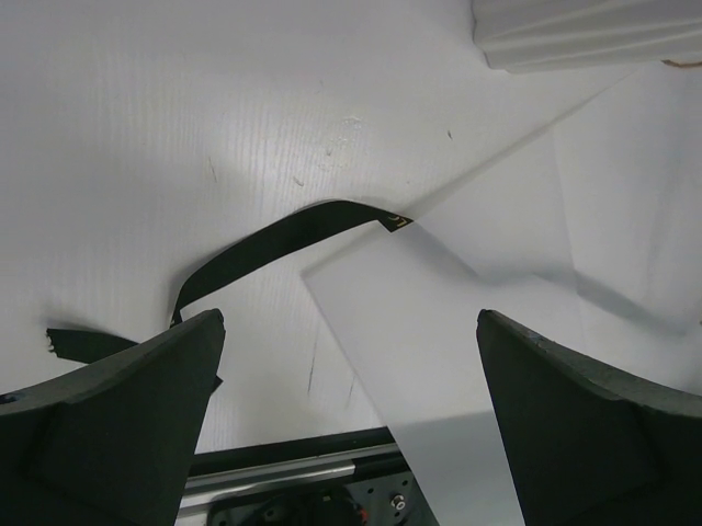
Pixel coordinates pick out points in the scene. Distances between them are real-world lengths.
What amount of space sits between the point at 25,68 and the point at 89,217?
79mm

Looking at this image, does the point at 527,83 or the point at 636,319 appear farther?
the point at 636,319

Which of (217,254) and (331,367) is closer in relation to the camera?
(217,254)

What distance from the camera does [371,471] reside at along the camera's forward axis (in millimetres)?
414

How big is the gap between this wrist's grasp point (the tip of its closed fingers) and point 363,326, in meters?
0.21

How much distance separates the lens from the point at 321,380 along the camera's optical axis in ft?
1.17

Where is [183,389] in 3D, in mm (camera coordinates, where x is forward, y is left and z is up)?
(114, 45, -32)

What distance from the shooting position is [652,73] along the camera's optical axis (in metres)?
0.41

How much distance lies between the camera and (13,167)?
226 millimetres

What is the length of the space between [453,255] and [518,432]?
27.1cm

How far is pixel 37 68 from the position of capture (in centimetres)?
21.8

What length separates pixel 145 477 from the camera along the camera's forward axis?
0.09 meters

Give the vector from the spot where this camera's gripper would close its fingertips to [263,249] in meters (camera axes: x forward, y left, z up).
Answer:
(0.146, 0.061, 0.031)

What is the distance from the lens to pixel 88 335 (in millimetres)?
261

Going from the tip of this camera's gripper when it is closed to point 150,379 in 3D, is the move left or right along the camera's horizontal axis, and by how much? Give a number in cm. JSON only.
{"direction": "left", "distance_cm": 4.4}

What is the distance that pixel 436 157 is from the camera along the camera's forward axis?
13.20 inches

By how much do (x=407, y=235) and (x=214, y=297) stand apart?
0.509 feet

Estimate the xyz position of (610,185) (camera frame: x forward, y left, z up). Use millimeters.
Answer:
(434, -261, 86)

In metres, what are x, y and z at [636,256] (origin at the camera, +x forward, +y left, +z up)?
(0.494, -0.327, 0.015)

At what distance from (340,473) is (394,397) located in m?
0.09

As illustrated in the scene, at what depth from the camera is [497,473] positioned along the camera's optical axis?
0.51m

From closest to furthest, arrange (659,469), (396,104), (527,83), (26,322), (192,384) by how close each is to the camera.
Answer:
(659,469), (192,384), (26,322), (396,104), (527,83)

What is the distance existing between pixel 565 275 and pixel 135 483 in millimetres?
449

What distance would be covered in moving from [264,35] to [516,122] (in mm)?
215

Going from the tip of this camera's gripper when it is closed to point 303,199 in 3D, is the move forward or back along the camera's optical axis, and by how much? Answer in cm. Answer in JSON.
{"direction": "forward", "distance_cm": 15.1}

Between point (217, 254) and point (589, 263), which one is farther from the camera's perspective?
point (589, 263)

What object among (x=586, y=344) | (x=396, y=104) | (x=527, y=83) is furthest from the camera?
(x=586, y=344)
